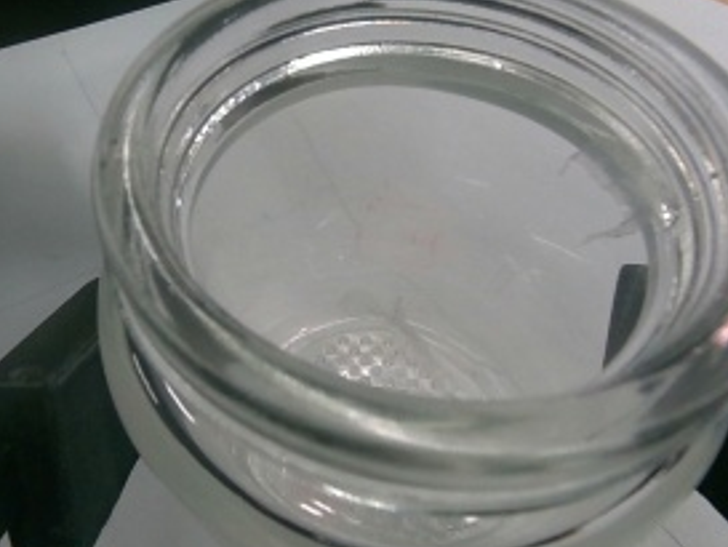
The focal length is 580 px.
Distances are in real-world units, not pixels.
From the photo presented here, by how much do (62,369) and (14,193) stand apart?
0.286 metres

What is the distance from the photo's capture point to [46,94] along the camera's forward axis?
36.0cm

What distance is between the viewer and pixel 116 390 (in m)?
0.072

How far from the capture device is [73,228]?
0.926 ft

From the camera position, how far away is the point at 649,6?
401 millimetres

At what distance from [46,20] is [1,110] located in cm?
11.8

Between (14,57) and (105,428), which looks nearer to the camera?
(105,428)

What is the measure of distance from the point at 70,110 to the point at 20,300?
15.0 cm

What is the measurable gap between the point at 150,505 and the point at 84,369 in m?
0.147

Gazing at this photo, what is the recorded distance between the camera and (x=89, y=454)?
0.071 metres

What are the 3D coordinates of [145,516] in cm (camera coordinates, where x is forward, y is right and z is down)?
(19.2, -7.3, 8.1)

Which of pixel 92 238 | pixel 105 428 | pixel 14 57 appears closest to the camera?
pixel 105 428

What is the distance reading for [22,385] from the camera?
2.44 inches

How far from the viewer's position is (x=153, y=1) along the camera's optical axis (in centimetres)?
45.1

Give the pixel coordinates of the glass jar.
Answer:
[444,262]

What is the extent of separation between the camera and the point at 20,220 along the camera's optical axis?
0.287 metres

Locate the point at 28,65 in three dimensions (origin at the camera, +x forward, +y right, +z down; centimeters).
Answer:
(38.3, -23.1, -14.3)
